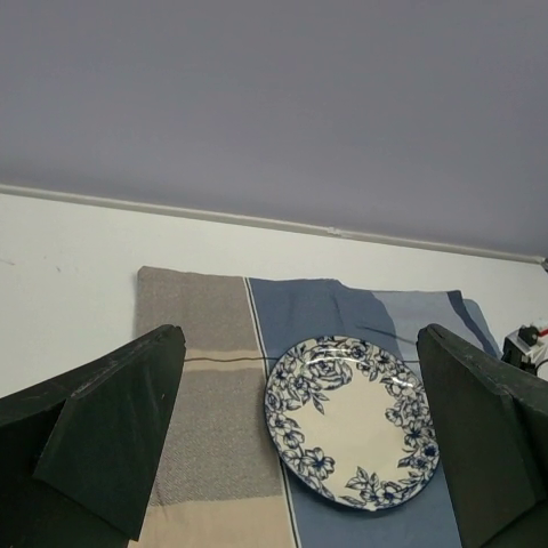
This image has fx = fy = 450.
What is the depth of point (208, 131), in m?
0.635
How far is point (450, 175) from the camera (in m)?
0.785
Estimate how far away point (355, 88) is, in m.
0.634
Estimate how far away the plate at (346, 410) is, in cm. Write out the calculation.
Real size ≈ 21.2 cm
Edge pixels: (329, 337), (368, 510)
Size in the image = √((368 - 329)² + (510 - 337)²) = 177 px
Distance = focal length × real size / size in the image = 450 × 21.2 / 177 = 53.9 cm
